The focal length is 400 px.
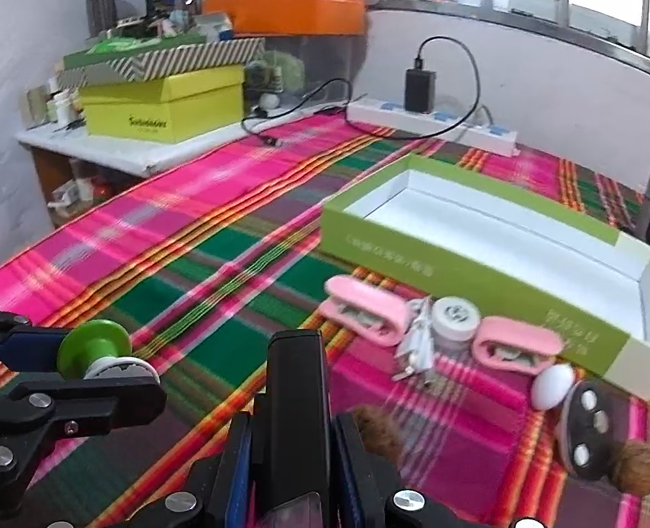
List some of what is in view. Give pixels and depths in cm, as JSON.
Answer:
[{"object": "black bar", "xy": [295, 408], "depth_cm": 10.1}, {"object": "remote", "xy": [586, 431], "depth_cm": 14.2}]

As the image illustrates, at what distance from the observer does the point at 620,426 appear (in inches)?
6.34

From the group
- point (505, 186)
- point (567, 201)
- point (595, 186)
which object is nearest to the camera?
point (505, 186)

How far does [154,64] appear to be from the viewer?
0.424m

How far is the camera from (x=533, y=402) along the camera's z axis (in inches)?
6.64

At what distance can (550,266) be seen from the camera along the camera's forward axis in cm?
27.7

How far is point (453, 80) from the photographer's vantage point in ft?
2.130

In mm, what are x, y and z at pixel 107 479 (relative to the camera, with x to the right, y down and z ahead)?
(-91, 88, 133)

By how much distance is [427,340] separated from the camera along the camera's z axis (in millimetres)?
190

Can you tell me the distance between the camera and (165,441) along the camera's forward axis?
6.00 inches

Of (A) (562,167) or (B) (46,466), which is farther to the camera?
(A) (562,167)

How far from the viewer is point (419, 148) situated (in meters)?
0.492

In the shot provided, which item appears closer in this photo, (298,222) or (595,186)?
(298,222)

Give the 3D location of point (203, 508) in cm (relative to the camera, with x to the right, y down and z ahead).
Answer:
(-2.4, 4.9, 6.7)

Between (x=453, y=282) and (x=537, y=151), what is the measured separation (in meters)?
0.466

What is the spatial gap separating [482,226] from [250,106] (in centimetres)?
47.8

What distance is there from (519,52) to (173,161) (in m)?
0.569

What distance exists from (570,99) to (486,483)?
2.087 feet
